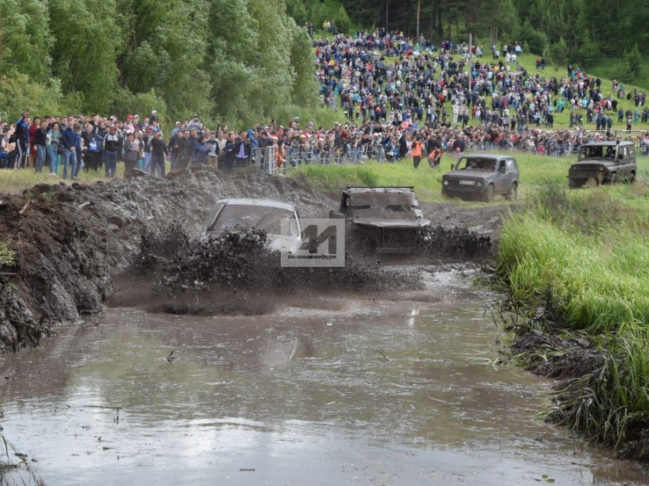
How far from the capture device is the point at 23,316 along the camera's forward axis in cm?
1218

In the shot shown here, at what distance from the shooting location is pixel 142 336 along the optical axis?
43.1 ft

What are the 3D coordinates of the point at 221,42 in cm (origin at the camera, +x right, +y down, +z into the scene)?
(-599, -1165, 5355)

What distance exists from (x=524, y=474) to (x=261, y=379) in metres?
3.87

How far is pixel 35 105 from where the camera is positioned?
34397 millimetres

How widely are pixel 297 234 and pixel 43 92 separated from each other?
69.9 ft

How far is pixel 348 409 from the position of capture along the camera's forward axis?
31.6 ft

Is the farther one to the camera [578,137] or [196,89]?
[578,137]

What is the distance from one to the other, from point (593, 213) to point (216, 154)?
13147 mm

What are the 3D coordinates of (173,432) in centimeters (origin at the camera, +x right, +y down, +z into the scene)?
(-141, 177, 860)

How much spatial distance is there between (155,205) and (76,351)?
39.2 ft

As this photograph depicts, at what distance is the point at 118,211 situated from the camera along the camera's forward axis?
2108 cm

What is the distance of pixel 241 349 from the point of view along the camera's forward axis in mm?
12573

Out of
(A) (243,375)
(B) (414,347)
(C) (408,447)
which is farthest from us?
(B) (414,347)

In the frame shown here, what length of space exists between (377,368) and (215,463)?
4.11 metres

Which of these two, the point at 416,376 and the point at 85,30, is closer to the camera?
the point at 416,376

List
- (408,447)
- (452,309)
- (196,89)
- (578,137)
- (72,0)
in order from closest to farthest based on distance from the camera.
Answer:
1. (408,447)
2. (452,309)
3. (72,0)
4. (196,89)
5. (578,137)

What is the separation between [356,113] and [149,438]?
189ft

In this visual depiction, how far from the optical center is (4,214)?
49.6 ft

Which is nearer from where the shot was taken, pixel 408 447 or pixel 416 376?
pixel 408 447

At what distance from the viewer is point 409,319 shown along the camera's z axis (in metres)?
15.4

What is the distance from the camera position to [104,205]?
820 inches

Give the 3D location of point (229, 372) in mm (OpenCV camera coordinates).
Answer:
(-1149, 1572, 11197)
